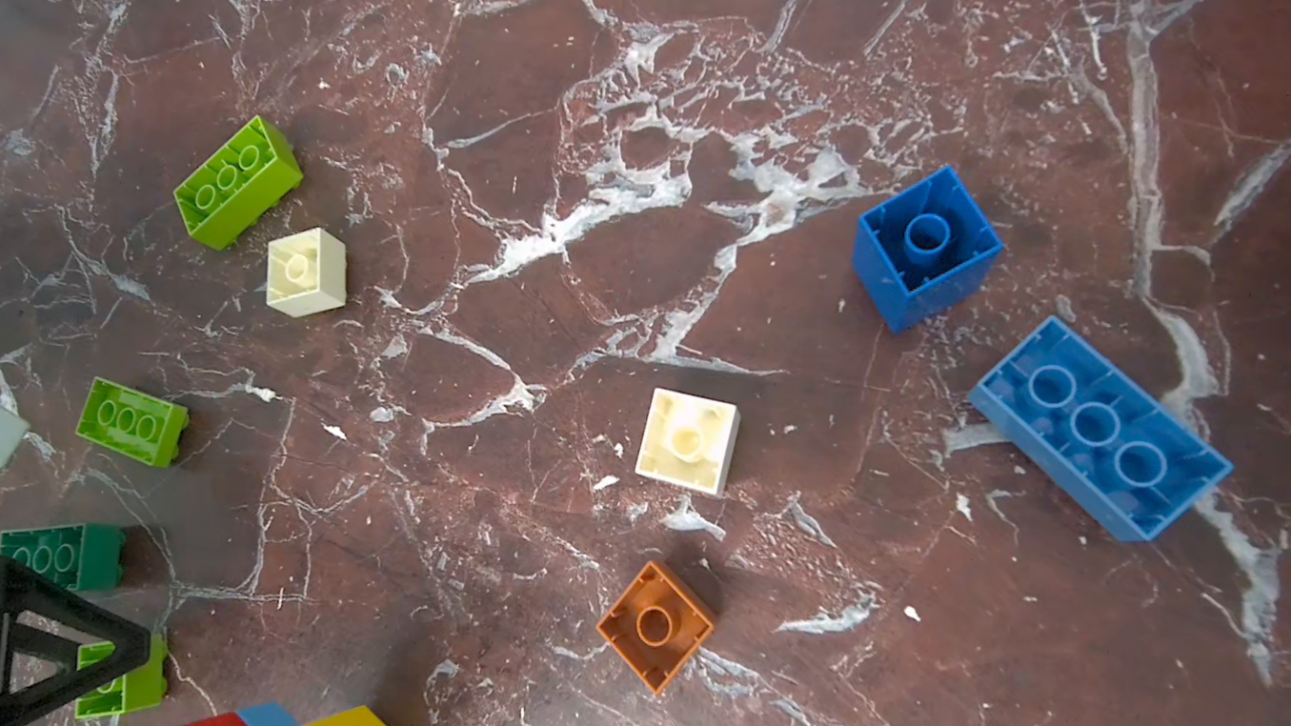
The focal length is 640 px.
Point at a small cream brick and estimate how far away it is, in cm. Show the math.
Pixel: (307, 257)
Edge pixels: (268, 272), (345, 272)
Size in pixels = 345 - 268 = 77 px
Actual size ≈ 4.0 cm
Depth = focal length × actual size / size in pixels = 640 × 4.0 / 77 = 33.2 cm
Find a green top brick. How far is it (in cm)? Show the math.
Pixel: (250, 174)
Edge pixels: (186, 229), (286, 142)
Size in pixels = √((286 - 186)² + (229 - 142)²) = 133 px
Actual size ≈ 7.1 cm
Depth = focal length × actual size / size in pixels = 640 × 7.1 / 133 = 34.2 cm
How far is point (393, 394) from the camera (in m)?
0.314
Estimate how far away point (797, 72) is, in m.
0.280
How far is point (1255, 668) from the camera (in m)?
0.200
